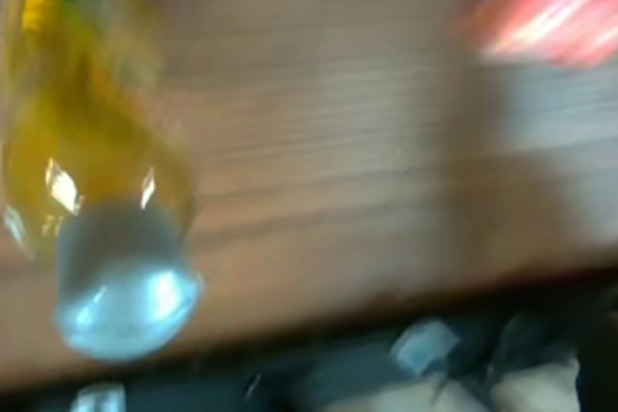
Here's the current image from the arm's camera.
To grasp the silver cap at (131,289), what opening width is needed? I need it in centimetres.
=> 3.1
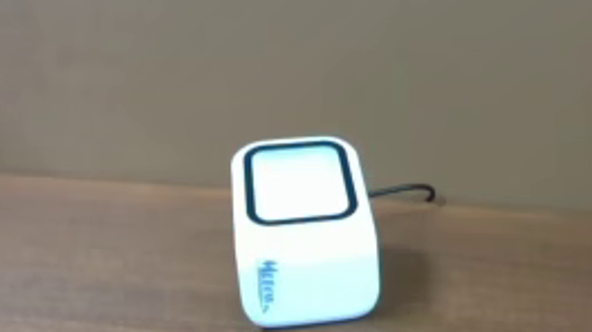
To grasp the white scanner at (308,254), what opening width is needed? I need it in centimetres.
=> 8.6
